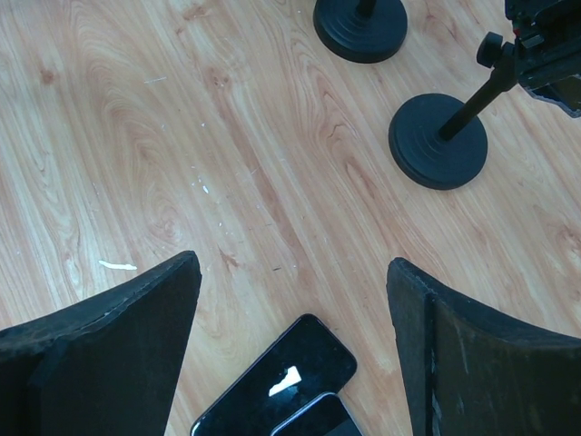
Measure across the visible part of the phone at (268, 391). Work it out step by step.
Physical size ≈ 5.5 cm
Opposite edges: (246, 369), (291, 414)
Apparent size = √((291 − 246)² + (414 − 369)²) = 64 px
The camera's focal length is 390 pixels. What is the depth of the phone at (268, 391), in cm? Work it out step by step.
Depth = focal length × physical size ÷ apparent size = 390 × 5.5 ÷ 64 = 33.5 cm
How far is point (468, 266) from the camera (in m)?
0.406
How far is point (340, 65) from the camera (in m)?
0.447
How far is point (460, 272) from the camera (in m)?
0.403
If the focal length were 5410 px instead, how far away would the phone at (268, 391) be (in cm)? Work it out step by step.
Depth = focal length × physical size ÷ apparent size = 5410 × 5.5 ÷ 64 = 464.9 cm
